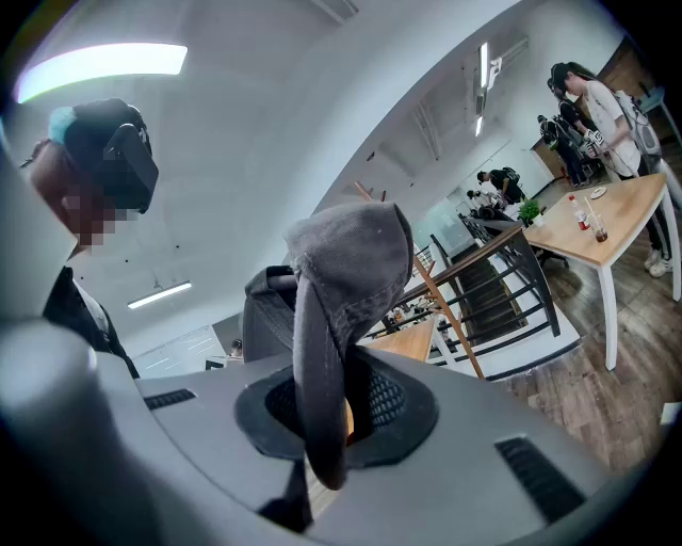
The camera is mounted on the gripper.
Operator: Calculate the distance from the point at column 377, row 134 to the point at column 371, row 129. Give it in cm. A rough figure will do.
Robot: 9 cm
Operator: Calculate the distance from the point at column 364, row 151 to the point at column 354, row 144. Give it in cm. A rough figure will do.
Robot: 11 cm
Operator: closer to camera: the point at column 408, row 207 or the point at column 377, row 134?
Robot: the point at column 377, row 134
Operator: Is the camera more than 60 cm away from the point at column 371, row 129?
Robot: yes
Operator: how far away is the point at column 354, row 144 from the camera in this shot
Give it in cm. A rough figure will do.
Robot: 102 cm
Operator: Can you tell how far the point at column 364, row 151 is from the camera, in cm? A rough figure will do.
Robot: 109 cm
